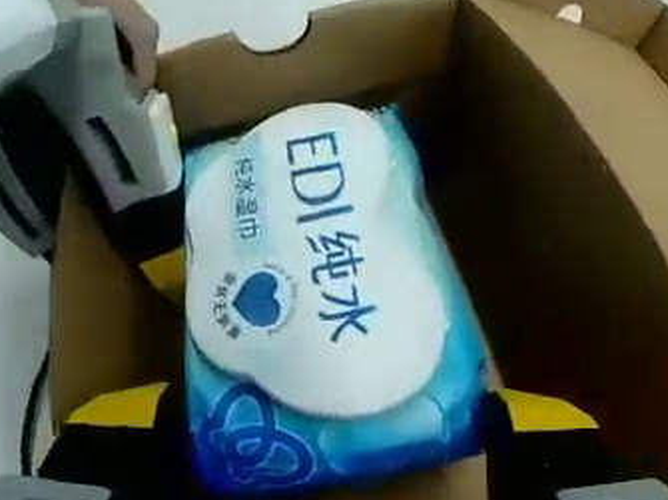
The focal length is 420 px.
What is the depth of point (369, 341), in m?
0.105
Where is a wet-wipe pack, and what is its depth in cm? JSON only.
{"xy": [334, 341], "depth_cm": 10.6}
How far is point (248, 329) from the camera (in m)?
0.111
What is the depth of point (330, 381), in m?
0.101
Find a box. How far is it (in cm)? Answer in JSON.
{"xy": [635, 226], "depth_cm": 8.6}
